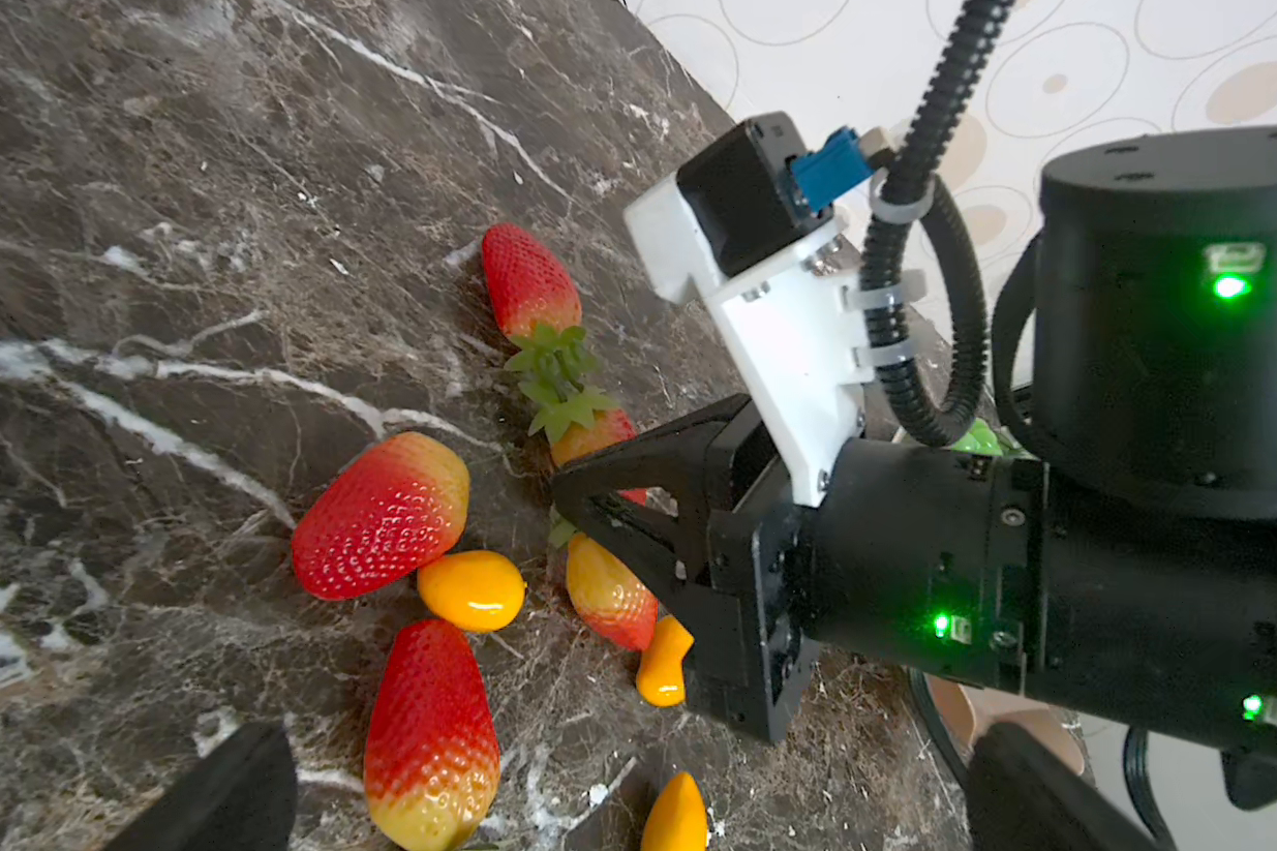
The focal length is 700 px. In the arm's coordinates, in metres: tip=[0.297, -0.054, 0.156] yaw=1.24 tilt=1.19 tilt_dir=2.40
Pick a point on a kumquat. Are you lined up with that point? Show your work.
Kumquat: at (674, 830)
Spot straight below the gripper: (222, 800)
Error right in the picture ≈ 0.157 m
Error up in the picture ≈ -0.008 m
Picture right, in the arm's axes = (cos(yaw), sin(yaw)) = (cos(1.24), sin(1.24)) = (0.325, 0.946)
Picture up, in the arm's axes = (-sin(yaw), cos(yaw)) = (-0.946, 0.325)
Move = error right × picture right + error up × picture up = 0.157 × (0.325, 0.946) + (-0.008) × (-0.946, 0.325) = (0.059, 0.146) m
Target = tip + move = (0.297, -0.054) + (0.059, 0.146) = (0.356, 0.092) m
Length of the move = √(0.059² + 0.146²) = 0.157 m
Lined up (within 0.02 m)? 0.157 ≥ 0.02, so no
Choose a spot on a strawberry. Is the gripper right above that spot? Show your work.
Strawberry: at (433, 735)
Spot straight below the gripper: (222, 800)
Error right in the picture ≈ 0.044 m
Error up in the picture ≈ 0.015 m
Picture right, in the arm's axes = (cos(yaw), sin(yaw)) = (cos(1.24), sin(1.24)) = (0.325, 0.946)
Picture up, in the arm's axes = (-sin(yaw), cos(yaw)) = (-0.946, 0.325)
Move = error right × picture right + error up × picture up = 0.044 × (0.325, 0.946) + 0.015 × (-0.946, 0.325) = (0.000, 0.046) m
Target = tip + move = (0.297, -0.054) + (0.000, 0.046) = (0.297, -0.008) m
Length of the move = √(0.000² + 0.046²) = 0.046 m
Lined up (within 0.02 m)? 0.046 ≥ 0.02, so no
